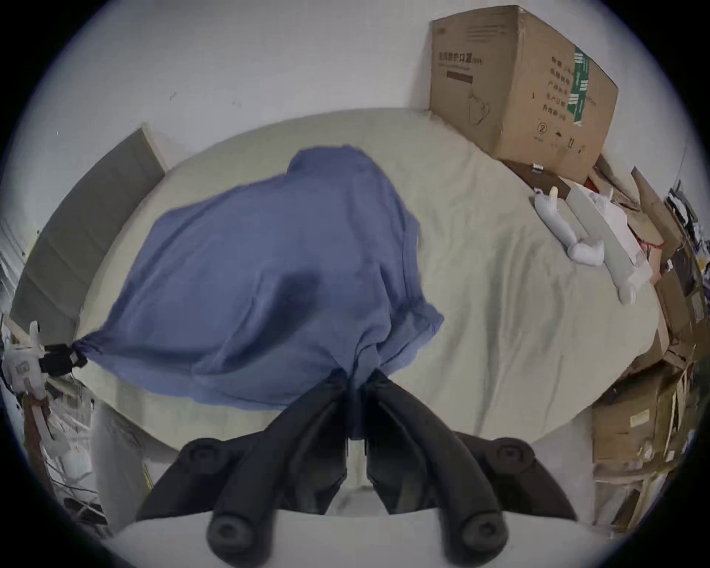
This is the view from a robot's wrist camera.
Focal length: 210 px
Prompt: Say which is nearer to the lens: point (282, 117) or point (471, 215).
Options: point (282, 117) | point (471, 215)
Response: point (471, 215)

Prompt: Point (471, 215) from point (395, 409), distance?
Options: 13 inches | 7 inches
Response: 13 inches

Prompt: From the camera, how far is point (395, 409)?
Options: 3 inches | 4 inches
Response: 3 inches

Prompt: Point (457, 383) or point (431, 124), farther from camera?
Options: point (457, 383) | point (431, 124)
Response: point (431, 124)

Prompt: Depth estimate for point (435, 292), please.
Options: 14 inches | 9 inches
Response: 9 inches

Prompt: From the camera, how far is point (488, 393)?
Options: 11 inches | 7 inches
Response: 7 inches

